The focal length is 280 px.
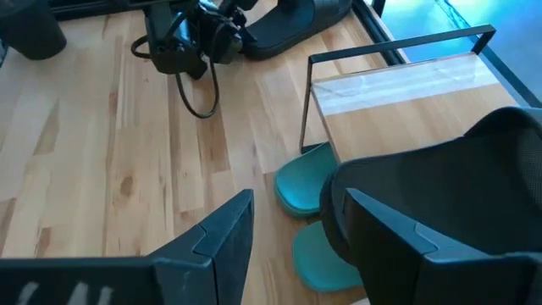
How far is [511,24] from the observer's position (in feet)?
6.121

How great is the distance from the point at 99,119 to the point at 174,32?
0.235 metres

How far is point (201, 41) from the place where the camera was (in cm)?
35.7

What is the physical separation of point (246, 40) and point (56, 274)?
52.7 cm

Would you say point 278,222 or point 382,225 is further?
point 278,222

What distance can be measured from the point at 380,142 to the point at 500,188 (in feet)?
0.313

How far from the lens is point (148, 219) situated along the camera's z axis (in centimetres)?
37.4

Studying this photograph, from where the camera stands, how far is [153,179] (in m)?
0.404

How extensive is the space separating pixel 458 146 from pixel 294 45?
399 millimetres

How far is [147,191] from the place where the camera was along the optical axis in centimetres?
39.5

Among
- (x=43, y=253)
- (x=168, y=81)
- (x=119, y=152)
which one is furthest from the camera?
(x=168, y=81)

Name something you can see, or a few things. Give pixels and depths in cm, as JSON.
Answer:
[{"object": "black slide", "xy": [440, 186], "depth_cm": 20.5}]

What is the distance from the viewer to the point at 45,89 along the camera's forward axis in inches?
19.45

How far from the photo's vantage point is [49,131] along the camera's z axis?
1.469ft

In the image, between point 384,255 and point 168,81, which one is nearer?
point 384,255

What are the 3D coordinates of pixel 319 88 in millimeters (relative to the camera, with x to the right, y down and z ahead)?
(46, -69, 288)

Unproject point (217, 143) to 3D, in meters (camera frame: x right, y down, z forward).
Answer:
(-0.093, -0.017, 0.434)

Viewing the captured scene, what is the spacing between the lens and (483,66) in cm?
30.9
